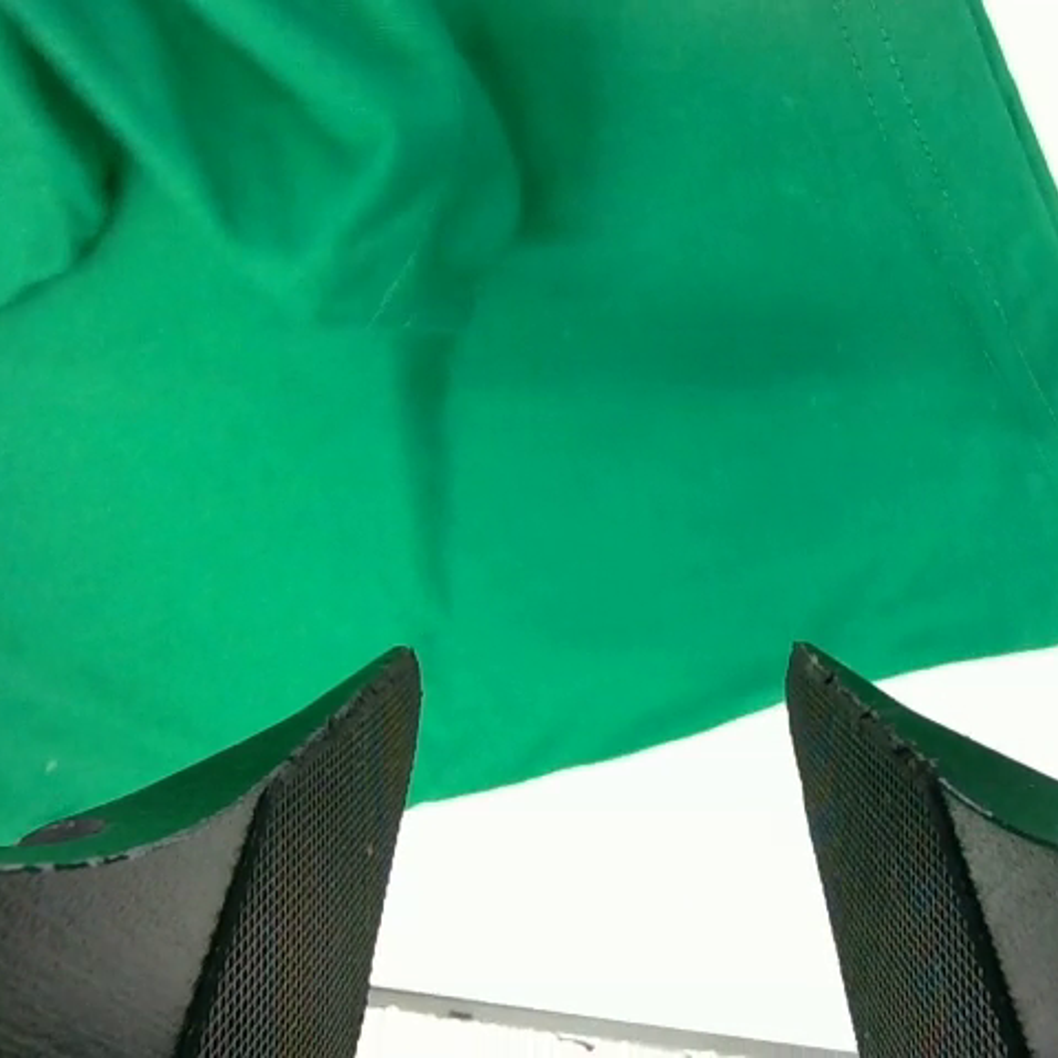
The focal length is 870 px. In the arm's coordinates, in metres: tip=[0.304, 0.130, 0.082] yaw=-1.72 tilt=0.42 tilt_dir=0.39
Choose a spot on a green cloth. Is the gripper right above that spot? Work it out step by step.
Green cloth: pixel (607, 351)
Where the gripper would land: (674, 473)
Gap right in the image: about -0.016 m
Gap up in the image: about 0.030 m
Image right, in the arm's axes = (cos(yaw), sin(yaw)) = (cos(-1.72), sin(-1.72)) = (-0.149, -0.989)
Image up, in the arm's axes = (-sin(yaw), cos(yaw)) = (0.989, -0.149)
Move = gap right * image right + gap up * image up = -0.016 * (-0.149, -0.989) + 0.030 * (0.989, -0.149) = (0.032, 0.011) m
New position = tip + move = (0.304, 0.130) + (0.032, 0.011) = (0.336, 0.141) m
Distance to move = sqrt(0.032^2 + 0.011^2) = 0.034 m
Lined up (within 0.02 m)? 0.034 >= 0.02, so no
